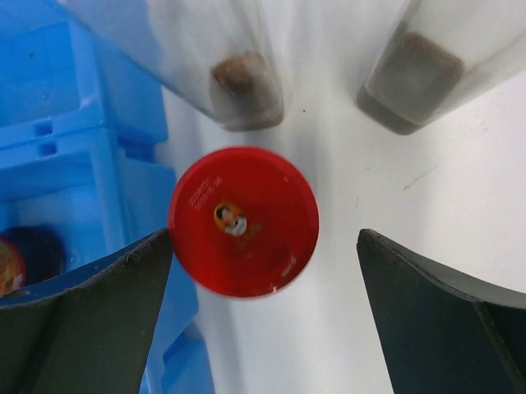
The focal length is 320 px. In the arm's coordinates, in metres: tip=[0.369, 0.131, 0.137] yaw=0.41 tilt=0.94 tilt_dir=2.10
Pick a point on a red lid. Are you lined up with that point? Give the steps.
Red lid: at (243, 222)
Where the gripper would land if lowered vertically: (264, 235)
Offset right in the picture ≈ -0.006 m
Offset up in the picture ≈ 0.007 m
Picture right, in the arm's axes = (cos(yaw), sin(yaw)) = (cos(0.41), sin(0.41)) = (0.917, 0.399)
Picture up, in the arm's axes = (-sin(yaw), cos(yaw)) = (-0.399, 0.917)
Move = offset right * picture right + offset up * picture up = -0.006 * (0.917, 0.399) + 0.007 * (-0.399, 0.917) = (-0.008, 0.004) m
Goal = tip + move = (0.369, 0.131) + (-0.008, 0.004) = (0.361, 0.135) m
Length of the move = sqrt((-0.008)^2 + 0.004^2) = 0.009 m
Lined up (within 0.02 m)? 0.009 < 0.02, so yes
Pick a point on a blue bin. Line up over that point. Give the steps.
Blue bin: at (66, 82)
Where the gripper would land if lowered vertically: (264, 235)
Offset right in the picture ≈ -0.199 m
Offset up in the picture ≈ 0.130 m
Picture right, in the arm's axes = (cos(yaw), sin(yaw)) = (cos(0.41), sin(0.41)) = (0.917, 0.399)
Picture up, in the arm's axes = (-sin(yaw), cos(yaw)) = (-0.399, 0.917)
Move = offset right * picture right + offset up * picture up = -0.199 * (0.917, 0.399) + 0.130 * (-0.399, 0.917) = (-0.234, 0.040) m
Goal = tip + move = (0.369, 0.131) + (-0.234, 0.040) = (0.135, 0.171) m
Length of the move = sqrt((-0.234)^2 + 0.040^2) = 0.237 m
Lined up to begin with (within 0.02 m)? 0.237 >= 0.02, so no
